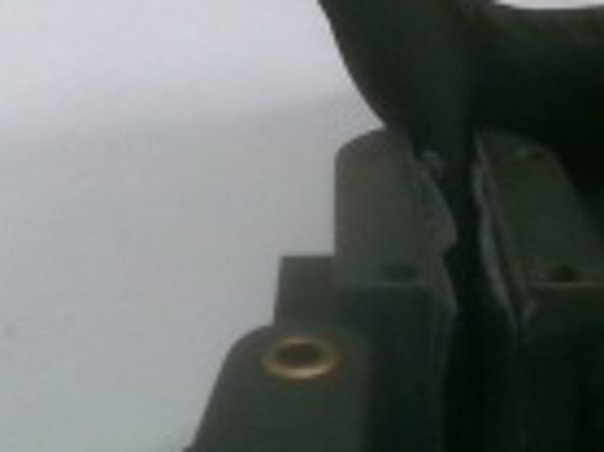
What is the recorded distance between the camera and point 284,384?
0.070 metres

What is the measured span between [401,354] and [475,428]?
0.015 m

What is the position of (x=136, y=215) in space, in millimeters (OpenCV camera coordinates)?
(-45, -3, 260)

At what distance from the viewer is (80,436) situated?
0.217 meters

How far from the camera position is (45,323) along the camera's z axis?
23.2cm

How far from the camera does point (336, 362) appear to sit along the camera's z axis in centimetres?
7.2

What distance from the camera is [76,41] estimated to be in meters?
0.297

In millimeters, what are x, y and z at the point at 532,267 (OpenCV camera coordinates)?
(20, 3, 80)

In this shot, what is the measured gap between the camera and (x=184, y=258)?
255mm

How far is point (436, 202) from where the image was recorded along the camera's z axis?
0.098m

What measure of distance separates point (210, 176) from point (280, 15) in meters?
0.084

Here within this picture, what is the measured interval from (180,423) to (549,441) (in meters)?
0.156

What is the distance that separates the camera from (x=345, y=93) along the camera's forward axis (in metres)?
0.314

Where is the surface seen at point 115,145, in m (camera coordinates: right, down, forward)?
(-0.053, -0.024, 0.274)

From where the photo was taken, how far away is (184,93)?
29.4cm

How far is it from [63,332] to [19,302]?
0.044 ft
